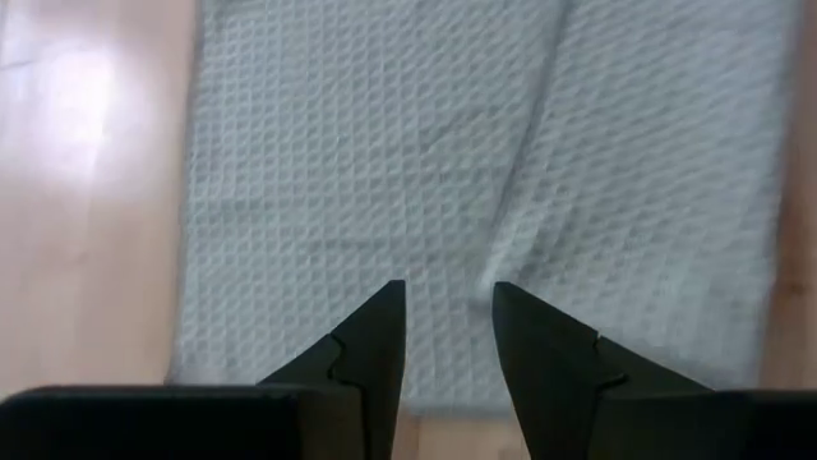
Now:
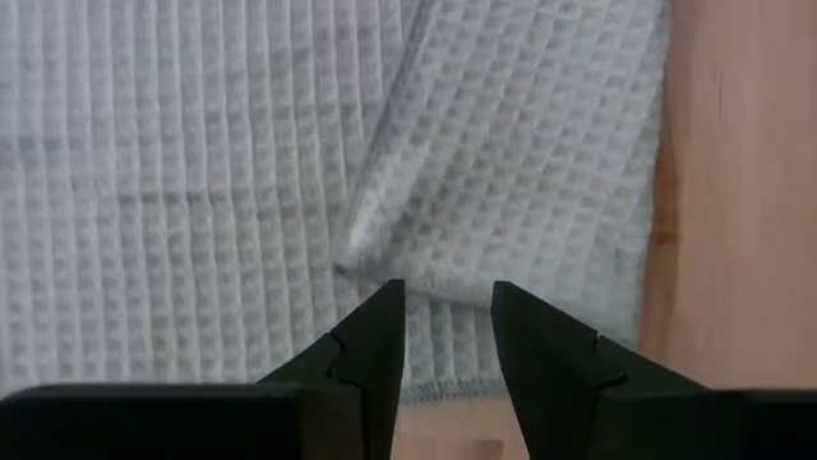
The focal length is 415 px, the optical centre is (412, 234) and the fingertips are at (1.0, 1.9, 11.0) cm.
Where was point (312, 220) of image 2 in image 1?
[452, 263]
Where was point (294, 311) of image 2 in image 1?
[436, 335]
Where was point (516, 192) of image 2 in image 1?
[630, 243]
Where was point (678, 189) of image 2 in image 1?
[809, 243]
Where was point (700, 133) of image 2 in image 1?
out of view
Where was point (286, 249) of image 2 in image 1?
[431, 286]
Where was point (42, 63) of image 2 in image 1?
[263, 147]
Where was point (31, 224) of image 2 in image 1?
[255, 261]
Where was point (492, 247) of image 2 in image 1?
[606, 292]
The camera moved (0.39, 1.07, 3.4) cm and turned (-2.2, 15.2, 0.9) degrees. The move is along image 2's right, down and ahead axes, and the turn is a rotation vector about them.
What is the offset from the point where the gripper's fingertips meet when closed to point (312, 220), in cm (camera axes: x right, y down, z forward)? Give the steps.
In image 1: (452, 263)
Lens distortion: small
Corrected for the turn = (452, 263) rotated by (2.2, -15.2, -0.9) degrees = (341, 247)
Parallax in x = 341 − 312 = 29 px
Pixels from centre = 341 − 412 = -71 px
Depth = (focal length × move right − pixels from centre × move ahead) / parallax = (415 × 0.39 − (-71) × 3.4) / 29 = (161.85 − (-241.4)) / 29 = 403.25 / 29 = 13.9 cm
Right of the camera = (x − centre x) × depth / focal length = (312 − 412) × 13.9 / 415 = -3.3 cm
Down from the camera = (y − centre y) × depth / focal length = (220 − 234) × 13.9 / 415 = -0.5 cm
From the fingertips = (right, down, depth) − fingertips = (-3.3, -0.5, 13.9) − (1.0, 1.9, 11.0) = (-4.3, -2.4, 2.9) cm
If I closed now, would that point be between the fingertips? no
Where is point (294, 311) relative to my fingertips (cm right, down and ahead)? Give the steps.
In image 1: (436, 335)
Lens distortion: small
Corrected for the turn = (436, 335) rotated by (2.2, -15.2, -0.9) degrees = (326, 320)
Parallax in x = 326 − 294 = 32 px
Pixels from centre = 326 − 412 = -86 px
Depth = (focal length × move right − pixels from centre × move ahead) / parallax = (415 × 0.39 − (-86) × 3.4) / 32 = (161.85 − (-292.4)) / 32 = 454.25 / 32 = 14.2 cm
Right of the camera = (x − centre x) × depth / focal length = (294 − 412) × 14.2 / 415 = -4.0 cm
Down from the camera = (y − centre y) × depth / focal length = (311 − 234) × 14.2 / 415 = 2.6 cm
From the fingertips = (right, down, depth) − fingertips = (-4.0, 2.6, 14.2) − (1.0, 1.9, 11.0) = (-5.0, 0.7, 3.2) cm
If I closed now, would that point be between the fingertips? no
